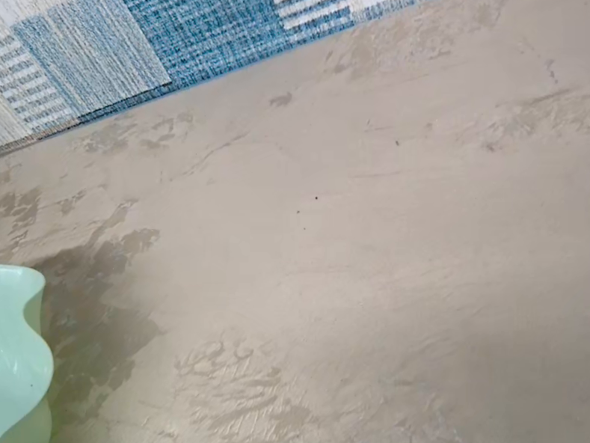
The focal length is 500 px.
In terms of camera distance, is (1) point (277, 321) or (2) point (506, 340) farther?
(1) point (277, 321)

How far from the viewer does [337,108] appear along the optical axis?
1.343 ft

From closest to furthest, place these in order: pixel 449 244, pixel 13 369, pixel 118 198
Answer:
pixel 449 244, pixel 13 369, pixel 118 198

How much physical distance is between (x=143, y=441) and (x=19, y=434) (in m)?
0.064

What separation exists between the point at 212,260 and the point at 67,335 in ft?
0.394

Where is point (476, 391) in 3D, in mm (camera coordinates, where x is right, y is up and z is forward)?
(87, -76, 237)

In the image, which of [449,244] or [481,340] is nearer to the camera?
[481,340]

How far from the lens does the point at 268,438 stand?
0.870ft

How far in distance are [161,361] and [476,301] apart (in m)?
0.195

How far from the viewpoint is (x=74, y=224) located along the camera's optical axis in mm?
463

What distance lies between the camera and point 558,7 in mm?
378

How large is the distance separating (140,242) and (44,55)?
28.3 cm

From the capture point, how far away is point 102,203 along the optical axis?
46.5 cm

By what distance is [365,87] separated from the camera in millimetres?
412

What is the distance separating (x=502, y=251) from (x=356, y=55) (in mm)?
234

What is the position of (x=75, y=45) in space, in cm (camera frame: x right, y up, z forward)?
(-23.4, 17.6, 55.0)

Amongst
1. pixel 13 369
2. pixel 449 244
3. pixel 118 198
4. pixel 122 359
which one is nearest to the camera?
pixel 449 244

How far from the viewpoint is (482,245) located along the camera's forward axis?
0.283m

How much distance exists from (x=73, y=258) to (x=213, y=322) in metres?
0.171

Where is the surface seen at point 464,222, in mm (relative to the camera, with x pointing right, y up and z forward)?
(101, -1, 297)

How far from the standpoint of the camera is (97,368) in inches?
13.50

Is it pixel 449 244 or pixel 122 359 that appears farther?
pixel 122 359

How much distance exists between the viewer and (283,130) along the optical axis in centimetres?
42.3
